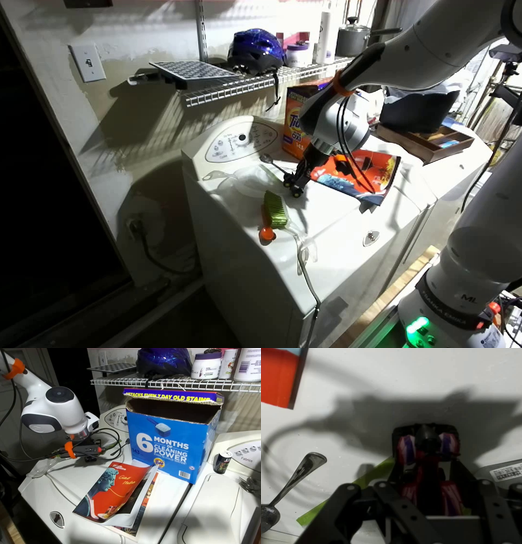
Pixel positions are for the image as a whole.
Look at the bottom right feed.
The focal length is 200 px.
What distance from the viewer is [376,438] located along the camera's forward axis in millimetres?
180

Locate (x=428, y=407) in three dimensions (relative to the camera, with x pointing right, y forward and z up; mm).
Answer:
(30, 159, 31)

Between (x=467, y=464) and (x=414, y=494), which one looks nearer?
(x=414, y=494)

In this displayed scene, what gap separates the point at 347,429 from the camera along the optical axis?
6.77 inches

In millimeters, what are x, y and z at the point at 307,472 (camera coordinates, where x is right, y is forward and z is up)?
(-86, 205, -27)

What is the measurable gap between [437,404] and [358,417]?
65 millimetres

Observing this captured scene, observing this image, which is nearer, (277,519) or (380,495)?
(380,495)

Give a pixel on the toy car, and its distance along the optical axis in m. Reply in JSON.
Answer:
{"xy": [428, 458], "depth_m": 0.145}

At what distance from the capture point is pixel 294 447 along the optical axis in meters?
0.185

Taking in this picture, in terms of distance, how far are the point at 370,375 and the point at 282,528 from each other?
0.918 feet

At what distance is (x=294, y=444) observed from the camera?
18.2 centimetres

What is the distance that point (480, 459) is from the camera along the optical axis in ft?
0.669

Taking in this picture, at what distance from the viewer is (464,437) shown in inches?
7.21

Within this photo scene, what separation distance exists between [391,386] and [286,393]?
0.074m

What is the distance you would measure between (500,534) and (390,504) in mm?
49

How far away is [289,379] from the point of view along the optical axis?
13.2 cm

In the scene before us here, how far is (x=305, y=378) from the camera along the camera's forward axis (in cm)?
14.0

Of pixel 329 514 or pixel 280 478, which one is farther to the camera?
pixel 280 478
